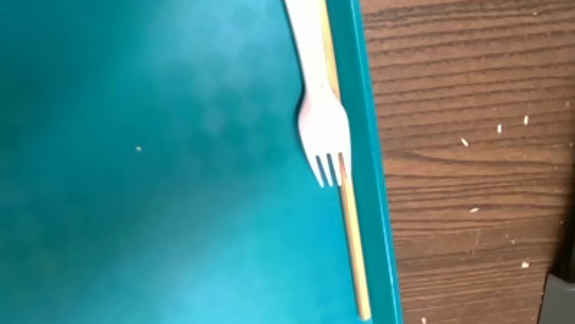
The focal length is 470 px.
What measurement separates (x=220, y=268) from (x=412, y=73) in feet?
0.50

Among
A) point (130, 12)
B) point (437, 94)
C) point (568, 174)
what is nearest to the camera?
point (130, 12)

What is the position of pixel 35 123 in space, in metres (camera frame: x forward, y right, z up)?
(0.222, -0.112, 0.017)

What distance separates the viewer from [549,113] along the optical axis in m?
0.29

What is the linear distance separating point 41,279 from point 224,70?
0.454 feet

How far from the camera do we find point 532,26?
27.0 cm

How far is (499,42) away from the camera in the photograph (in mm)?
267

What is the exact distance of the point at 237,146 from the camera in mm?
246

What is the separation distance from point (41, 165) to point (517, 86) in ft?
0.87

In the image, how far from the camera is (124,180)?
0.779ft

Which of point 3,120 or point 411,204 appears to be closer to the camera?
point 3,120

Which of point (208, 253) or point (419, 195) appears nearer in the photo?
point (208, 253)

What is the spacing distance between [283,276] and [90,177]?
11.7cm

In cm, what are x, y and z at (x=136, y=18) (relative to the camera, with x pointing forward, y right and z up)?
(21.9, -6.6, 6.3)

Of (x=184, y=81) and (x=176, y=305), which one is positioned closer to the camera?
(x=184, y=81)

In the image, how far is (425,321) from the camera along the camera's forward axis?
317 mm

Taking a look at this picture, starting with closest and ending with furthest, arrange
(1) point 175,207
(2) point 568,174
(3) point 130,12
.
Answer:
(3) point 130,12
(1) point 175,207
(2) point 568,174

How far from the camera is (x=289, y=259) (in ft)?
0.89

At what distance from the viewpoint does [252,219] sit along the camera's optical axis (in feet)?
0.85

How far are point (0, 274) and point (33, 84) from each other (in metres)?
0.09

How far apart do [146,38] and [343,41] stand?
3.58 inches

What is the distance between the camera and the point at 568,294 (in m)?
0.31

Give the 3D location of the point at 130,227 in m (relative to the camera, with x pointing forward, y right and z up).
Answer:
(0.245, -0.079, -0.034)
